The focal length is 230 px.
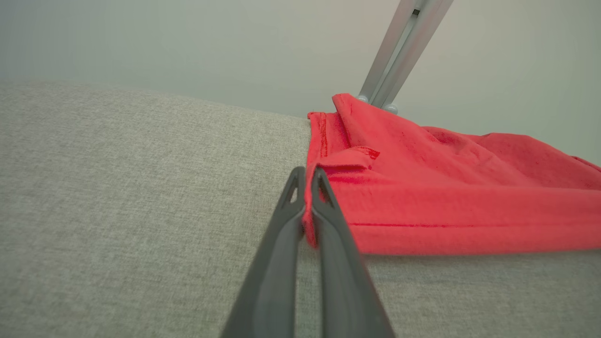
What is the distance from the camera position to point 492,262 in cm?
14.4

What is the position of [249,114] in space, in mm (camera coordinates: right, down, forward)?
(-47, -41, 205)

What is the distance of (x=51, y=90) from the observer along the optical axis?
6.98 inches

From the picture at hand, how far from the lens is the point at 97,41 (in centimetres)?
43.4

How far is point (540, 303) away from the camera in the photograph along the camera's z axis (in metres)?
0.130

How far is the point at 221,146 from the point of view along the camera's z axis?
0.168 metres

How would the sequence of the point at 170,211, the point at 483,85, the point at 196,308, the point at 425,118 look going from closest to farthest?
1. the point at 196,308
2. the point at 170,211
3. the point at 483,85
4. the point at 425,118

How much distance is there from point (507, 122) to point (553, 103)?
89 mm

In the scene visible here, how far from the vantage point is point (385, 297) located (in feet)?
0.383

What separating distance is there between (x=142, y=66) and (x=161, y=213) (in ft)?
1.616

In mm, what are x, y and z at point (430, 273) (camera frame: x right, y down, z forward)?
(74, 66, 131)

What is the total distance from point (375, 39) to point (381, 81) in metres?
0.088

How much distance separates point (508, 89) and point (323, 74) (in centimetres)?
37.9

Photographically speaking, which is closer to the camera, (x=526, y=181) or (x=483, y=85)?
(x=526, y=181)

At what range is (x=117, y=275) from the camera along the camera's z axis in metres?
0.100

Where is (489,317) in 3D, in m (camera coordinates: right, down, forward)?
(0.102, 0.086, 0.120)

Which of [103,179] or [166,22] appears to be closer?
[103,179]

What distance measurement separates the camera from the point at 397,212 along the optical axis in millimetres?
135

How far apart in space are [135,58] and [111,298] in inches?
20.66

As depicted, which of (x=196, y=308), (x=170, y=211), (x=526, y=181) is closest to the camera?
(x=196, y=308)

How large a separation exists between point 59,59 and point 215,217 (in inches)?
25.01

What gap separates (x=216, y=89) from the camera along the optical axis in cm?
50.7
